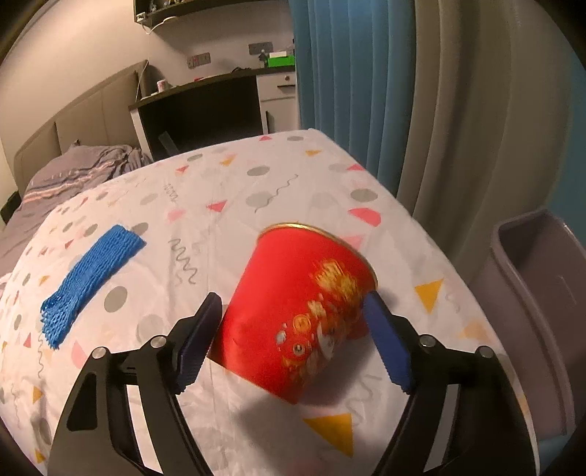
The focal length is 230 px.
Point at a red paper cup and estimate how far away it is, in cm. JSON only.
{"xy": [302, 288], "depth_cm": 10.0}
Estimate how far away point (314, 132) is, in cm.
42.7
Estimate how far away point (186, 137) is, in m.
1.270
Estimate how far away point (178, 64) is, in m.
1.102
